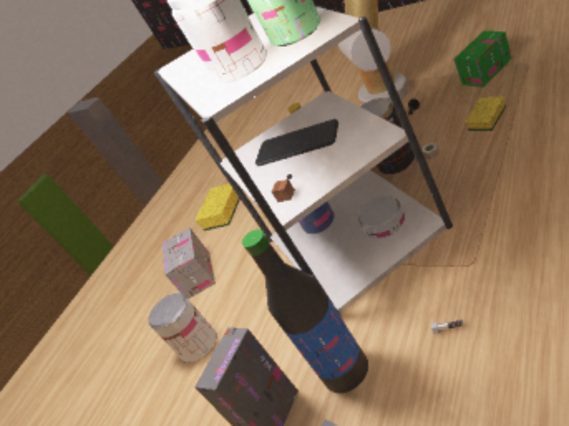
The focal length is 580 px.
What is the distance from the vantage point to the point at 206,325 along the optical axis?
108.0 centimetres

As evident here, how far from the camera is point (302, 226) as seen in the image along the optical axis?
1160mm

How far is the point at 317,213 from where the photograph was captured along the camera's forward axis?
3.710ft

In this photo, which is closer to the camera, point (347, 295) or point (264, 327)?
point (347, 295)

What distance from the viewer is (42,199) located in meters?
2.636

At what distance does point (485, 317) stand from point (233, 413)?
384 millimetres

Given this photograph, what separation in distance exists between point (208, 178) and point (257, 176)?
1.927 feet

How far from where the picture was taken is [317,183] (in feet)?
3.004

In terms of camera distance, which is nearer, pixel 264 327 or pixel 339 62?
pixel 264 327

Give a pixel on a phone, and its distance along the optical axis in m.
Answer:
[297, 143], 1.022 m

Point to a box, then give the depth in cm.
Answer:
(188, 264), 118.7 cm

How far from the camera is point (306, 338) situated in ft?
2.641

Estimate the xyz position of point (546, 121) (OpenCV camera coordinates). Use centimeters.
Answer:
(53.3, -18.4, 110.0)

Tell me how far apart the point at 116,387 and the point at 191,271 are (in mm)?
240

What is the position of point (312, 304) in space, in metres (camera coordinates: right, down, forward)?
(0.040, 0.120, 0.780)

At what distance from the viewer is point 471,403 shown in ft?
2.514

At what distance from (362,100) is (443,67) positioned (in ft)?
0.783

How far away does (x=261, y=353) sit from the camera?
858 mm
